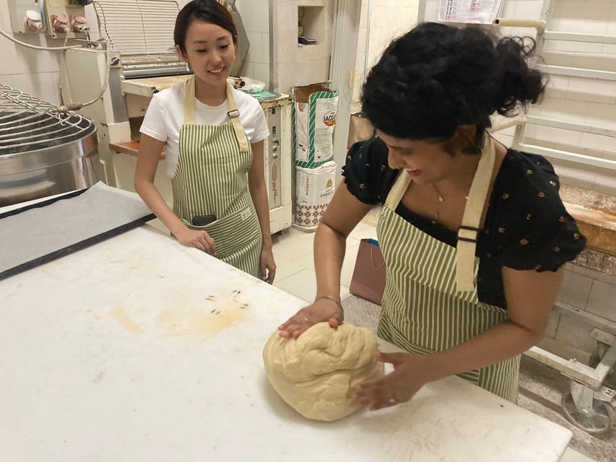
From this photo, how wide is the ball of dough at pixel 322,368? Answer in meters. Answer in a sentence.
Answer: The ball of dough at pixel 322,368 has a width of 0.21 metres.
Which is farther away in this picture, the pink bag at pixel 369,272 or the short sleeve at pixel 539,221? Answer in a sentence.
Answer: Measured from the camera, the farther of the pink bag at pixel 369,272 and the short sleeve at pixel 539,221 is the pink bag.
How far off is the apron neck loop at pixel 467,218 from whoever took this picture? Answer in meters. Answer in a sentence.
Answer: The apron neck loop at pixel 467,218 sits 1.20 metres from the camera.
